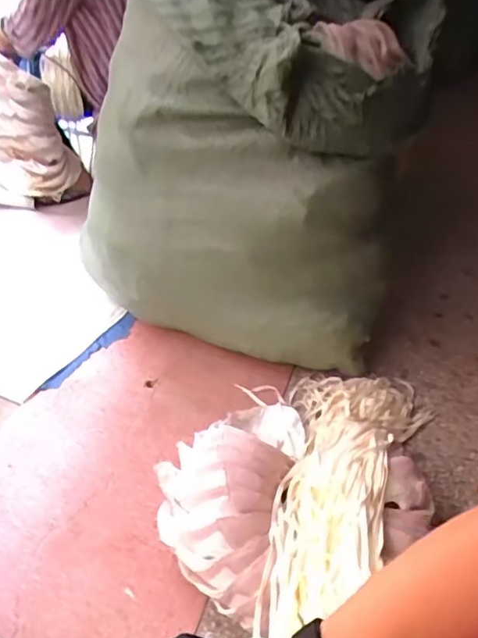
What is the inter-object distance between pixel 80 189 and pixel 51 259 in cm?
23.1

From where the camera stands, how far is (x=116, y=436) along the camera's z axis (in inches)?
42.51

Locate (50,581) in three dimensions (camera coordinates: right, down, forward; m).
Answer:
(-0.302, 0.420, 0.859)

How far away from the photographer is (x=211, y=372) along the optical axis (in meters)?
1.196

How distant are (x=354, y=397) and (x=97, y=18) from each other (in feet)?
3.984

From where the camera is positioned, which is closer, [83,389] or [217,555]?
[217,555]

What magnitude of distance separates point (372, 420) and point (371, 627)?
0.802 metres

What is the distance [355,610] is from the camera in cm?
30.1

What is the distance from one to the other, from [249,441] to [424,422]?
45.1cm

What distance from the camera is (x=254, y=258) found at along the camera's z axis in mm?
1063

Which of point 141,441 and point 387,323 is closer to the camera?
point 141,441

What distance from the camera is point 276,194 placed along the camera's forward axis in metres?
1.036

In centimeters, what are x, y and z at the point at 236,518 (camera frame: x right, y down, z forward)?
(-0.4, 29.4, 78.4)

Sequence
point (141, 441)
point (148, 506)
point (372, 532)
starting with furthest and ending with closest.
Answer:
point (141, 441)
point (148, 506)
point (372, 532)

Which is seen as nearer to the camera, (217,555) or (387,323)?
(217,555)

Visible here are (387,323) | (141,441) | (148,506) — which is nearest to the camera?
(148,506)

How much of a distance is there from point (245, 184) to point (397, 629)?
868mm

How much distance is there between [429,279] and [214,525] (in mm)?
946

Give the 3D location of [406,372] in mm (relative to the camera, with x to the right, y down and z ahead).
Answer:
(390, 124, 1246)

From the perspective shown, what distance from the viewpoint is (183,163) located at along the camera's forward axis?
105.9 centimetres

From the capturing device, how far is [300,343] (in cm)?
114.6

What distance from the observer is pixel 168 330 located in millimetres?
1269

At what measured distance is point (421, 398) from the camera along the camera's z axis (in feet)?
3.930
